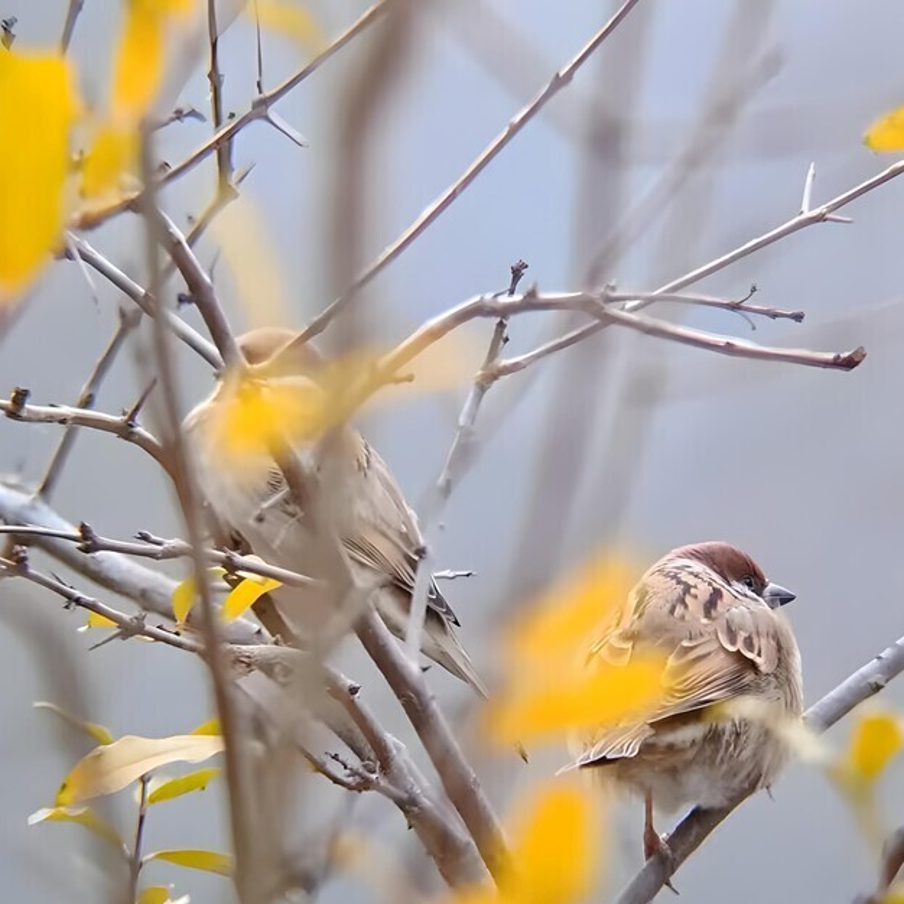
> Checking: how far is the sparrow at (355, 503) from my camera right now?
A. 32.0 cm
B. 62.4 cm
B.
